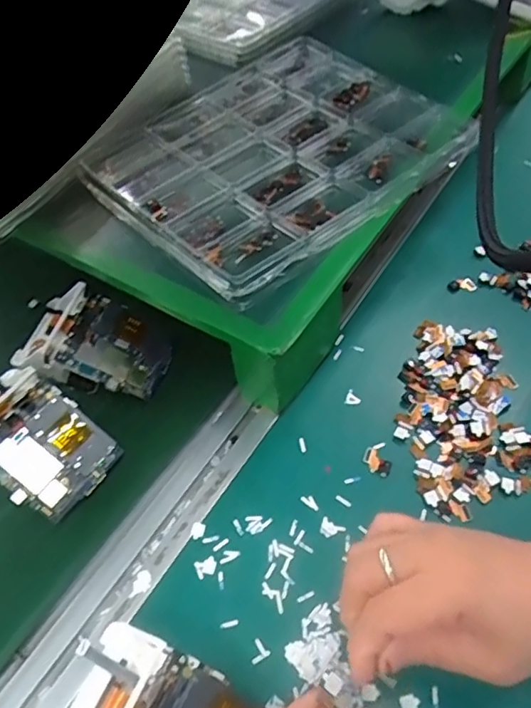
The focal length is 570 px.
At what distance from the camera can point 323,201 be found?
1.474 feet

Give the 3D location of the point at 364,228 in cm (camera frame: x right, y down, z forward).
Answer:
(7.7, -9.7, 43.8)

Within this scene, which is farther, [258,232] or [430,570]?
[258,232]

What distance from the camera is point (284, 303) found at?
39.3 centimetres

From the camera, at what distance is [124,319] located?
1.541ft

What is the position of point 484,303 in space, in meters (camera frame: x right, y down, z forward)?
(0.193, -0.045, 0.499)

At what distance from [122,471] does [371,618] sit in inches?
10.23

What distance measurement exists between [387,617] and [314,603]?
103 millimetres

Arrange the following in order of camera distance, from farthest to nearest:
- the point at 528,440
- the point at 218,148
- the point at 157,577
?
the point at 218,148
the point at 528,440
the point at 157,577

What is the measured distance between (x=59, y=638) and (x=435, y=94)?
717 millimetres

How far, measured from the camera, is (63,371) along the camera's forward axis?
0.44 metres

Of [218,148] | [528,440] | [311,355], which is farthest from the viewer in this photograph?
[218,148]

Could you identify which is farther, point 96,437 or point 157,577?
point 96,437

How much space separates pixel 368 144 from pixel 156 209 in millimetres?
189

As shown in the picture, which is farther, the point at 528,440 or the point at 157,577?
the point at 528,440

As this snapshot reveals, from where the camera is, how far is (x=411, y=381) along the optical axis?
0.45 meters

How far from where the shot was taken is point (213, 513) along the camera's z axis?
1.293 ft

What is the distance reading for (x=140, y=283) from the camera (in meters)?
0.42

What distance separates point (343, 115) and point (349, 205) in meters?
0.12

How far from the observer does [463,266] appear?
20.95 inches

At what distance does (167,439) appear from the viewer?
478 mm

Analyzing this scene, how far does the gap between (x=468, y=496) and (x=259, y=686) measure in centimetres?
18.2

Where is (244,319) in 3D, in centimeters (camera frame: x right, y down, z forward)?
(-1.4, -2.4, 38.9)
